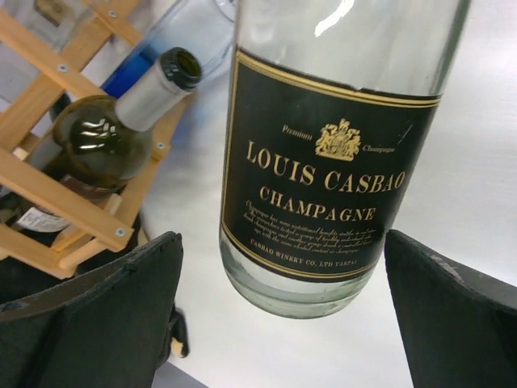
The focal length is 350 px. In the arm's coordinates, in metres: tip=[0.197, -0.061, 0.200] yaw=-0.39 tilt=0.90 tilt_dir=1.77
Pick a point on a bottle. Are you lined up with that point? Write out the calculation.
Bottle: pixel (342, 65)
Where the gripper would land if it went straight down: (282, 238)
Gap right in the image ≈ 0.034 m
Gap up in the image ≈ 0.065 m
Image right, in the arm's axes = (cos(yaw), sin(yaw)) = (cos(-0.39), sin(-0.39)) = (0.925, -0.380)
Image up, in the arm's axes = (-sin(yaw), cos(yaw)) = (0.380, 0.925)
Move = gap right × image right + gap up × image up = 0.034 × (0.925, -0.380) + 0.065 × (0.380, 0.925) = (0.056, 0.047) m
Goal = tip + move = (0.197, -0.061) + (0.056, 0.047) = (0.253, -0.014) m
Length of the move = √(0.056² + 0.047²) = 0.073 m
Lined up (within 0.02 m)? 0.073 ≥ 0.02, so no
